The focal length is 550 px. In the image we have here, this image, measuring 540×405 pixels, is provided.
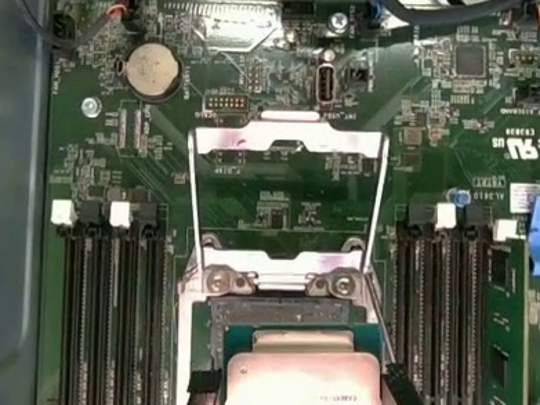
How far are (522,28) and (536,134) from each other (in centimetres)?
4.2

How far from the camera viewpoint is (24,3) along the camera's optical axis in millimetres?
176

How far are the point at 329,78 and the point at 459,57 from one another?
5.4cm

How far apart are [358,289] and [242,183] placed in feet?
0.192

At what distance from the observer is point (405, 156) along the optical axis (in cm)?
21.0

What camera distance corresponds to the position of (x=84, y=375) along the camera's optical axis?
207 millimetres

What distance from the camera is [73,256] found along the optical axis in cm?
20.5

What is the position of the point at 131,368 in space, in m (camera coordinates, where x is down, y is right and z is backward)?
(0.061, -0.051, -0.207)

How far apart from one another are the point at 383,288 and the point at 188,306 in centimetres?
7.3

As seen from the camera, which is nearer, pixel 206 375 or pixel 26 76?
pixel 206 375

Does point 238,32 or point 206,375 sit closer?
point 206,375

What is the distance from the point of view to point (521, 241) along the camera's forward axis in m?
0.180

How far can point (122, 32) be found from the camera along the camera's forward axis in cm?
20.8

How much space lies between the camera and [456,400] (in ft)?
0.681

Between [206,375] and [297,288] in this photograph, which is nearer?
[206,375]

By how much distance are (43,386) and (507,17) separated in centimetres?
22.7

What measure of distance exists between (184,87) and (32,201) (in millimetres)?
70

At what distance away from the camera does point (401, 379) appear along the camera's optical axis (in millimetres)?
146

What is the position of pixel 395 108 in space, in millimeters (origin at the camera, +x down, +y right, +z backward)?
(-36, 48, -210)

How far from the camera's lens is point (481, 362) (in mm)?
205

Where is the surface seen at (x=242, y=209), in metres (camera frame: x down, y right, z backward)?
(0.002, -0.011, -0.209)
